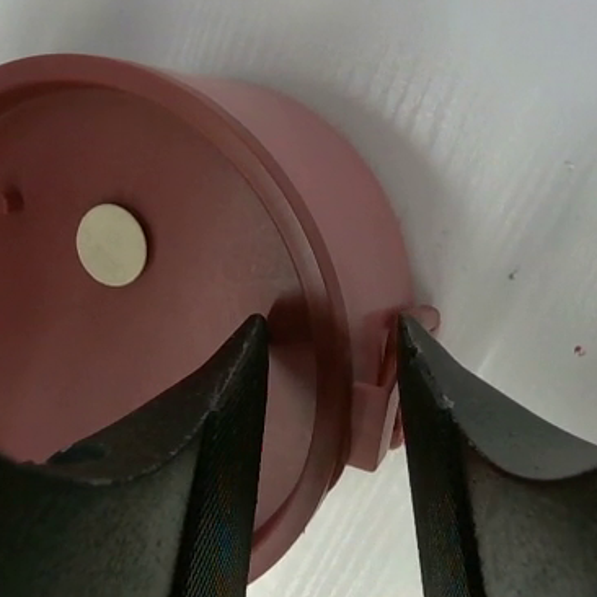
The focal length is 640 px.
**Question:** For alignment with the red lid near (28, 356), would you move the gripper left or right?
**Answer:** left

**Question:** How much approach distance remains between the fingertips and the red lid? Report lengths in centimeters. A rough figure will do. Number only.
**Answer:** 1

